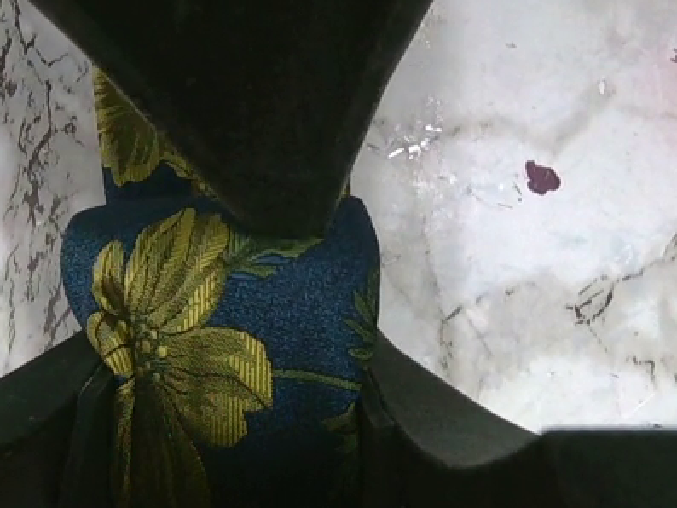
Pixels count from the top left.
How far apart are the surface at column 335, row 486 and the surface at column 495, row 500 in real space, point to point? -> 6.3 cm
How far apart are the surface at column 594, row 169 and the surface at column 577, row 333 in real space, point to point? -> 4.1 cm
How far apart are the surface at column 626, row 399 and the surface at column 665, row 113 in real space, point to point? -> 7.4 cm
